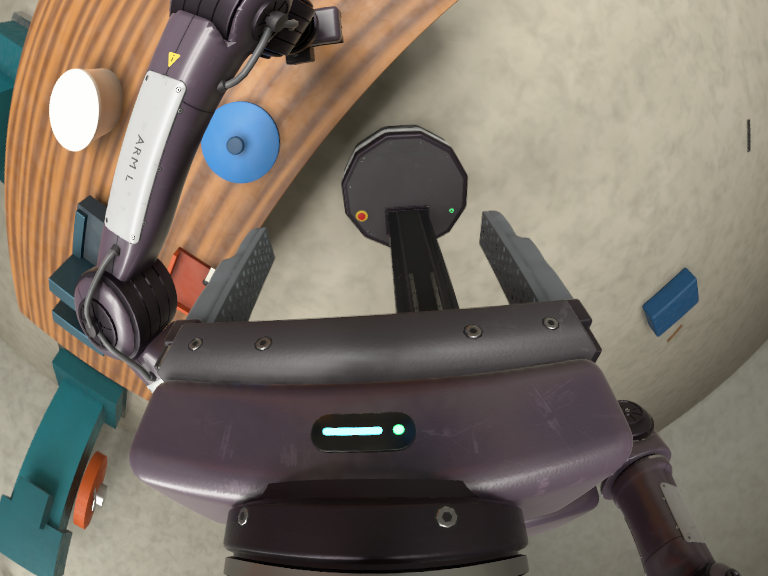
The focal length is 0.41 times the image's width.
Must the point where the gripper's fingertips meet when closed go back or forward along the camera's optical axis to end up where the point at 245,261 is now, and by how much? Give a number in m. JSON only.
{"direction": "back", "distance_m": 0.031}

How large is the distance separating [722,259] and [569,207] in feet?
7.129

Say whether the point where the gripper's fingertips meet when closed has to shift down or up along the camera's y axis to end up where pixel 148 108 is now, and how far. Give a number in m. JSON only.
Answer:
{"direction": "up", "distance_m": 0.099}

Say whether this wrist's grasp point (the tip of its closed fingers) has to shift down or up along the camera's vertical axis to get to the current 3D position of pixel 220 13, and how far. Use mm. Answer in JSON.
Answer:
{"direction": "up", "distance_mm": 149}

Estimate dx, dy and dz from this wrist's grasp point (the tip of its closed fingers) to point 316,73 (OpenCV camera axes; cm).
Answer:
(-11.1, -34.0, 29.1)

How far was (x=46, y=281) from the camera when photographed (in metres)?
0.682

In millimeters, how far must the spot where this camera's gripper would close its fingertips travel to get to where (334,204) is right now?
1434

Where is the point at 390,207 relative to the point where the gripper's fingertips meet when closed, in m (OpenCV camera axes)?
(0.031, -0.299, 1.104)

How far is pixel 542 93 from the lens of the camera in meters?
1.168

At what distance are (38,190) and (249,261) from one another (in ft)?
3.378

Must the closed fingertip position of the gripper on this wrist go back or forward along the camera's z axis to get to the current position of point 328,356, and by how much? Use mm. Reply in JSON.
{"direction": "back", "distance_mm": 92}

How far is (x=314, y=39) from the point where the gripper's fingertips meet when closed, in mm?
289

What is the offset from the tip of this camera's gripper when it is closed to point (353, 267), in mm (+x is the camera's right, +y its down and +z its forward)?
(-164, -86, 1599)

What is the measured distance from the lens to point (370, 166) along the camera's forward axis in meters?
1.157

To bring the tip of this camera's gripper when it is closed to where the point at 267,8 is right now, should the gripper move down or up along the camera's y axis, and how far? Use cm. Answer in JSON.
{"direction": "up", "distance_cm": 16.0}

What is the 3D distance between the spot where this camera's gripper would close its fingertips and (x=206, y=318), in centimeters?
9.3

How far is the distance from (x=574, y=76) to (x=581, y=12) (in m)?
0.349

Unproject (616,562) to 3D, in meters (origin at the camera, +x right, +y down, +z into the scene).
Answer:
(4.772, 5.634, 3.490)

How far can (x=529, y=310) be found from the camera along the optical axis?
0.076m

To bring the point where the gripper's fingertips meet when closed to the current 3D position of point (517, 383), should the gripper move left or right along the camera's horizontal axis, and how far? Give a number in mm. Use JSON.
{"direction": "right", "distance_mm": 32}
